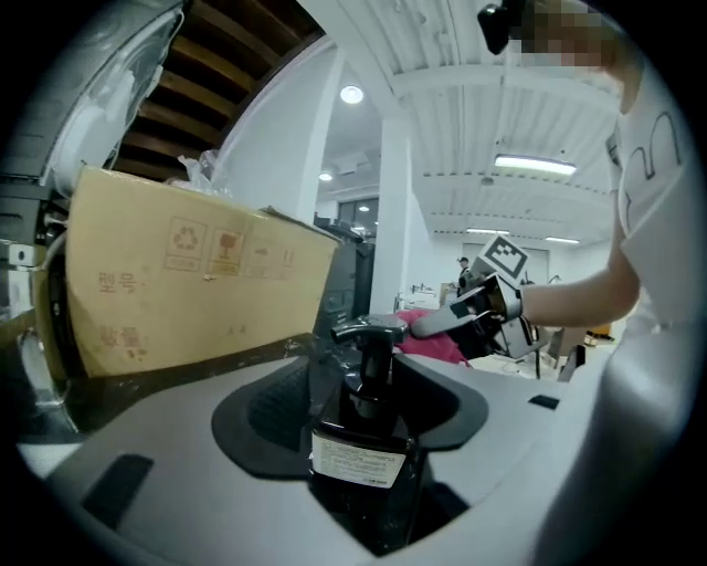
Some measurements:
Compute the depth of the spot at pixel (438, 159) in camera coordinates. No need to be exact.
Close to 86 in.
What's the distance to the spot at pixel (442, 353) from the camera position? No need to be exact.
Around 7 in.
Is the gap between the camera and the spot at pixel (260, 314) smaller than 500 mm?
Yes.
